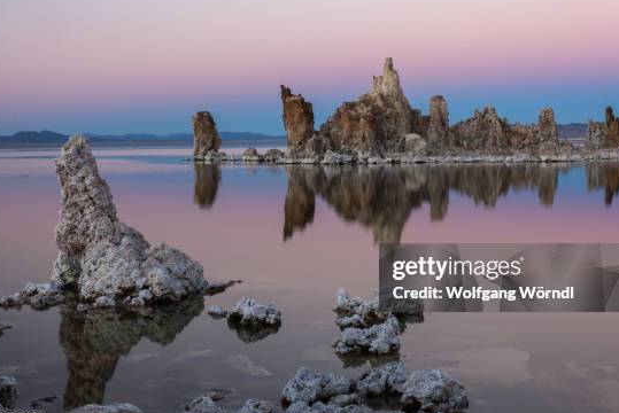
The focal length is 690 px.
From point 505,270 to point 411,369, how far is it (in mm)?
7083

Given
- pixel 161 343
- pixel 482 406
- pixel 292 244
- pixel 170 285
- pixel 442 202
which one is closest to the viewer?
pixel 482 406

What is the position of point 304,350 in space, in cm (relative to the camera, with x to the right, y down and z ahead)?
(-7, 229, 1104)

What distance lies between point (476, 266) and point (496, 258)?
2.58 m

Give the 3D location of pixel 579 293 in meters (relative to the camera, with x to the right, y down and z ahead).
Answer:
(5.39, 1.73, 13.78)

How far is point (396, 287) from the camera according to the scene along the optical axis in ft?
45.3

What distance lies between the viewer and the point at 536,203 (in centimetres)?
3399

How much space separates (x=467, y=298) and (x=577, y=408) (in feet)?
19.1

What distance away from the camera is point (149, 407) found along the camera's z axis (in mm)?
8700

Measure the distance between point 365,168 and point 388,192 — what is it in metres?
32.6

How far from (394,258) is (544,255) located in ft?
13.4

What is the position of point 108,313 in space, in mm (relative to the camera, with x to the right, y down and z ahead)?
(-3845, 2054, 13299)

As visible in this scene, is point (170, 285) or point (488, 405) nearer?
point (488, 405)

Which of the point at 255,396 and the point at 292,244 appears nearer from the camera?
the point at 255,396

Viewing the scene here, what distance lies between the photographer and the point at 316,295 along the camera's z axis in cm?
1478

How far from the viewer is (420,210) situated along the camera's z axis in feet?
102

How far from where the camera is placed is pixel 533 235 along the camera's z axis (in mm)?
23552

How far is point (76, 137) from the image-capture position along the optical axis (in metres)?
16.5

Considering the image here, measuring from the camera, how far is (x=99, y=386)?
31.5 feet

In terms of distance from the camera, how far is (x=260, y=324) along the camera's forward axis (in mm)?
12523

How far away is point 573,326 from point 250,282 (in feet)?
24.0

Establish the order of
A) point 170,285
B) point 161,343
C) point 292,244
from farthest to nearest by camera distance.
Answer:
point 292,244, point 170,285, point 161,343

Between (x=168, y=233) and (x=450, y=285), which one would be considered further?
(x=168, y=233)
